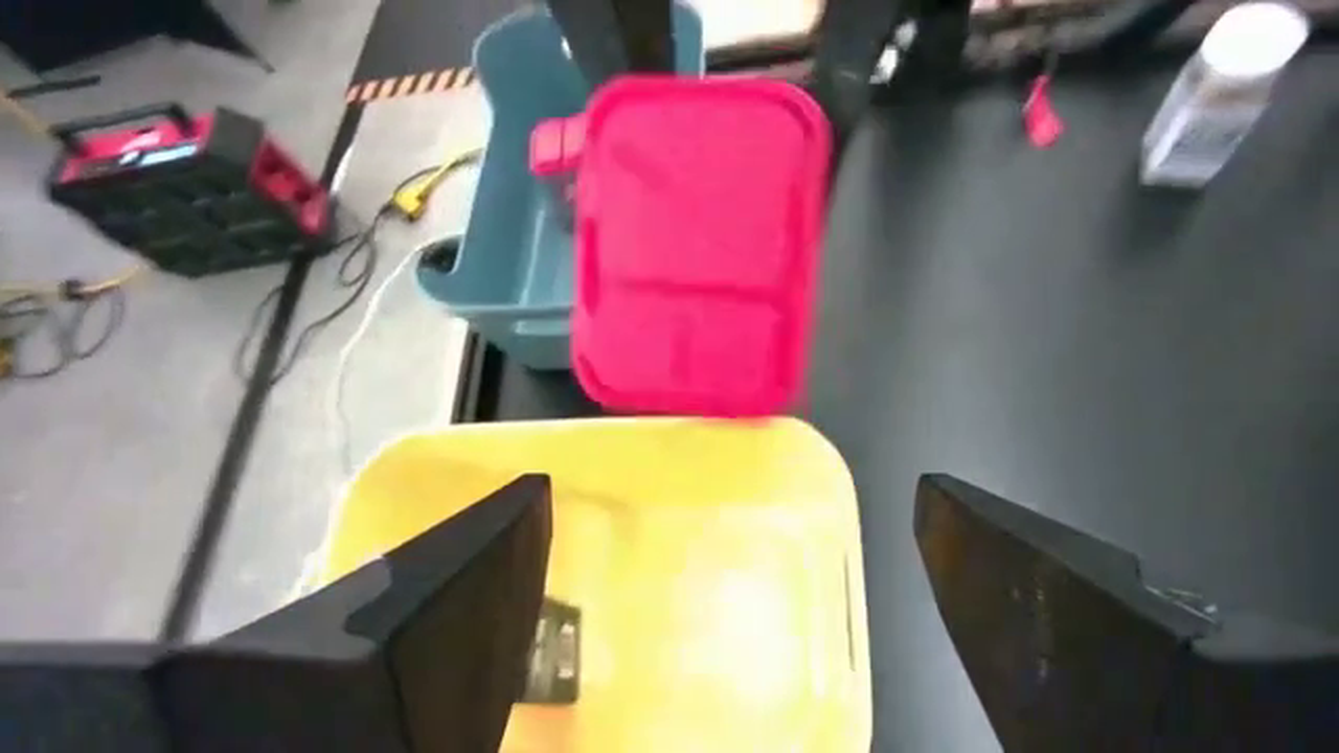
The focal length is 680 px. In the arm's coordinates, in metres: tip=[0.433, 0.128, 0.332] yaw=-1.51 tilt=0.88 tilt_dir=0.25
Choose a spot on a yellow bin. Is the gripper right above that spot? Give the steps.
Yellow bin: at (626, 565)
Going straight down, the gripper lands at: (822, 685)
Error right in the picture ≈ -0.119 m
Error up in the picture ≈ 0.075 m
Picture right, in the arm's axes = (cos(yaw), sin(yaw)) = (cos(-1.51), sin(-1.51)) = (0.061, -0.998)
Picture up, in the arm's axes = (-sin(yaw), cos(yaw)) = (0.998, 0.061)
Move = error right · picture right + error up · picture up = -0.119 · (0.061, -0.998) + 0.075 · (0.998, 0.061) = (0.068, 0.123) m
Goal = tip + move = (0.433, 0.128) + (0.068, 0.123) = (0.501, 0.251) m
Length of the move = √(0.068² + 0.123²) = 0.141 m
Lined up (within 0.02 m)? 0.141 ≥ 0.02, so no
